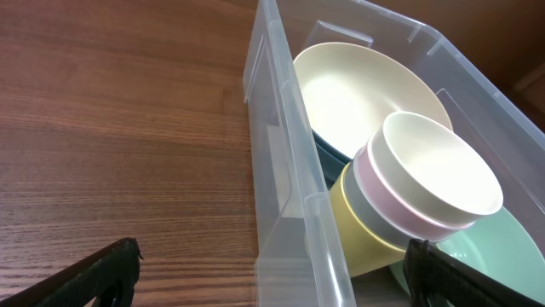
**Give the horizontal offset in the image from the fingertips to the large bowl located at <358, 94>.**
Right: 115 mm

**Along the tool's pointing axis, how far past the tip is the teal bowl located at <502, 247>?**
118 mm

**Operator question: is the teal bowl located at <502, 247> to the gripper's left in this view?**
No

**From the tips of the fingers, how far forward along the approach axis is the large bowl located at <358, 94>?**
304 mm

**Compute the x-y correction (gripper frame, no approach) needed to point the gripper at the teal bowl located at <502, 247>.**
Right: 212 mm / down: 116 mm

